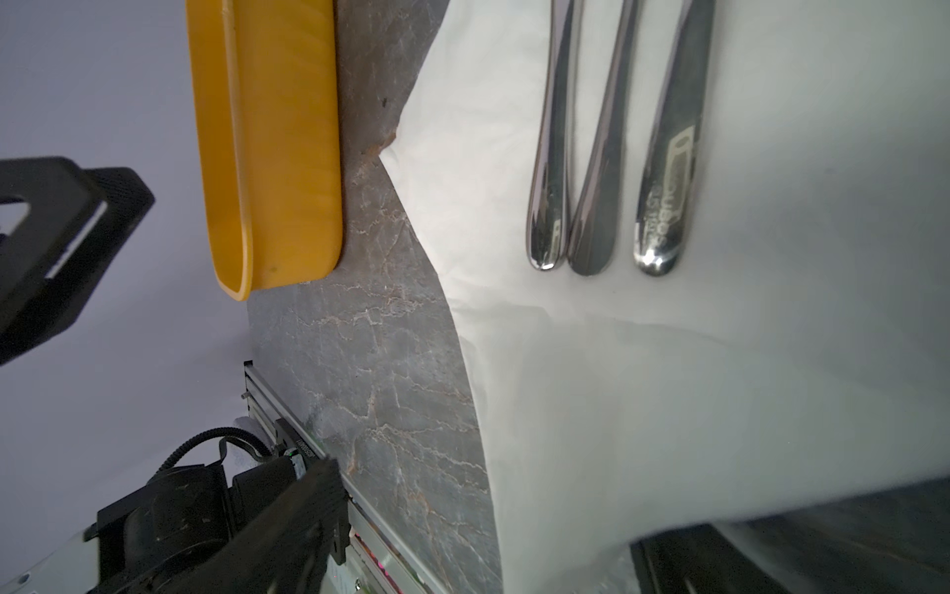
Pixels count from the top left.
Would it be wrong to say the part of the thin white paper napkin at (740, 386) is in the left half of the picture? yes
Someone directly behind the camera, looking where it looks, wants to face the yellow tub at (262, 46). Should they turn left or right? left
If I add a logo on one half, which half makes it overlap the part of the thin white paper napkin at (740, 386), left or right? right
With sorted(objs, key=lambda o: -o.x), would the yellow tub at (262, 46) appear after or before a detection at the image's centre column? after
